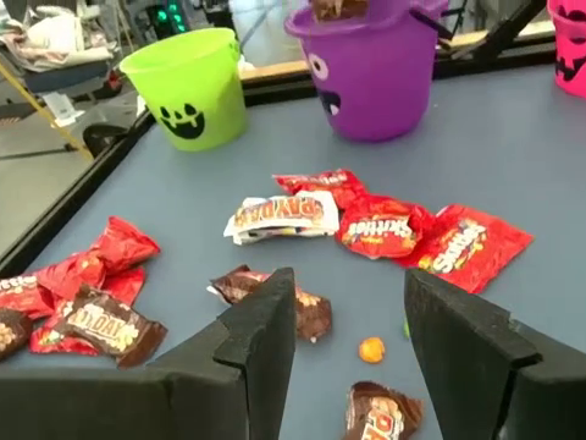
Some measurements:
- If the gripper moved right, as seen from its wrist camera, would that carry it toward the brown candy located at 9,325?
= no
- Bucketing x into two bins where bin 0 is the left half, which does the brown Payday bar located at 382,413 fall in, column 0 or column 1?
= column 1
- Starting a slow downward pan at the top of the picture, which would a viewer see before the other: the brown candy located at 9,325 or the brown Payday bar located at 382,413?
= the brown candy
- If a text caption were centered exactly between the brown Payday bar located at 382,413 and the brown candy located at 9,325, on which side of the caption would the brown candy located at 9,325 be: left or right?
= left
